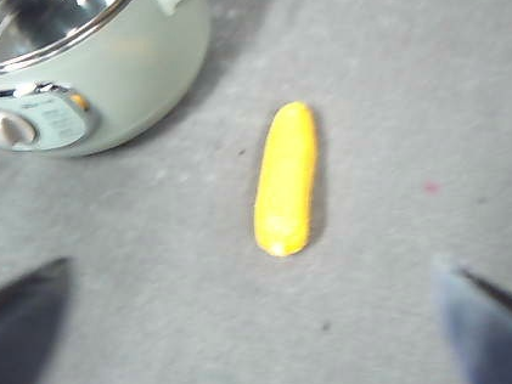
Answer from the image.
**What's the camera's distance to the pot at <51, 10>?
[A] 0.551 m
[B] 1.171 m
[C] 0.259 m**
A

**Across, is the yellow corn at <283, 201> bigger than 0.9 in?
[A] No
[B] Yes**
B

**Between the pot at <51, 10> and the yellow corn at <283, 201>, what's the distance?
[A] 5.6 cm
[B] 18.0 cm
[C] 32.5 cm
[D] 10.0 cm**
C

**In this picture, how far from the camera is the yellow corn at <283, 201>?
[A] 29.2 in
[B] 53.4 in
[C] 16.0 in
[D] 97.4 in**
C

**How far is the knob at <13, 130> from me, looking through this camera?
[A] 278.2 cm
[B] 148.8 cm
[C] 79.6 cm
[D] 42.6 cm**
D

